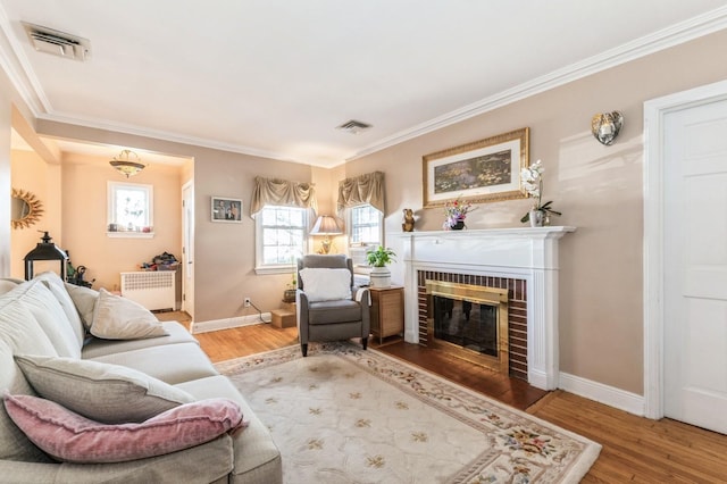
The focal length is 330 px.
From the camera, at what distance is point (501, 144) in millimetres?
3098

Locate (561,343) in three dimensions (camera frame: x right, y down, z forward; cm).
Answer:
(162, 83, 268)

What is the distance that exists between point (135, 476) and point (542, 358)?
275 cm

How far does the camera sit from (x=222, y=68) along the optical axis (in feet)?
8.45

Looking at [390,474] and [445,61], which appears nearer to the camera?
[390,474]

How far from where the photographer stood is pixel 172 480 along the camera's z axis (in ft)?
2.83

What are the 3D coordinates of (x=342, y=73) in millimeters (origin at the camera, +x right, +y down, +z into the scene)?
(-171, -1371, 2670)

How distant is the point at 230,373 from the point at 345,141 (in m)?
3.06

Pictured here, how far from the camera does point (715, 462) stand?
5.80 feet

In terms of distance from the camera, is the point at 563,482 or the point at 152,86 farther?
the point at 152,86

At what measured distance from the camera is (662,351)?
2.23m

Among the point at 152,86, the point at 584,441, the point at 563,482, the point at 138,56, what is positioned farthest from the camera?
the point at 152,86

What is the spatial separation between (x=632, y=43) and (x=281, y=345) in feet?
13.2

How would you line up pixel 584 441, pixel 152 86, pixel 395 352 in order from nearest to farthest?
pixel 584 441, pixel 152 86, pixel 395 352

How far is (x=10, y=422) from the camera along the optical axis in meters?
0.80

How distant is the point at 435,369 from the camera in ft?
9.87

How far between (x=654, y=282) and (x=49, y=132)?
5575 mm

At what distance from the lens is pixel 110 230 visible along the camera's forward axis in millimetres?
5207

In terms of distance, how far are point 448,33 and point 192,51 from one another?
179 cm

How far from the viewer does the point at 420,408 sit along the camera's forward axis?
2.31 meters

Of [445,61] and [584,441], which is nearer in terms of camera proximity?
[584,441]

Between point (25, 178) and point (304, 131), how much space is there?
4114mm

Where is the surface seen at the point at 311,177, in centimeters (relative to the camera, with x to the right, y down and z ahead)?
(-85, -105, 538)
